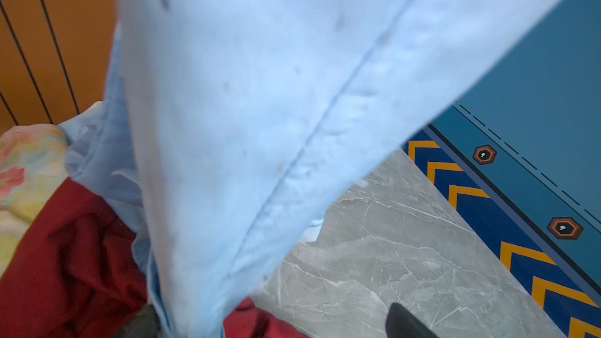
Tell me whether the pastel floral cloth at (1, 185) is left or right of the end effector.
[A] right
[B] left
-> B
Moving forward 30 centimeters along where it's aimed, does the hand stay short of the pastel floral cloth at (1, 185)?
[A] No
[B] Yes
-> A
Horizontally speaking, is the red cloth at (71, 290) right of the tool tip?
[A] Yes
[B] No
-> B
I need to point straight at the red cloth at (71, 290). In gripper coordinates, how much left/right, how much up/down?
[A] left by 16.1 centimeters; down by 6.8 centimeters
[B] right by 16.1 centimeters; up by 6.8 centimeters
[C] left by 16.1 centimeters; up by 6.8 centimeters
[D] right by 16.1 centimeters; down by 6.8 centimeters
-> A
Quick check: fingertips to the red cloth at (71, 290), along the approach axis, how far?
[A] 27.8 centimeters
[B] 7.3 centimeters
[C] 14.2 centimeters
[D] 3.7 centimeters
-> B
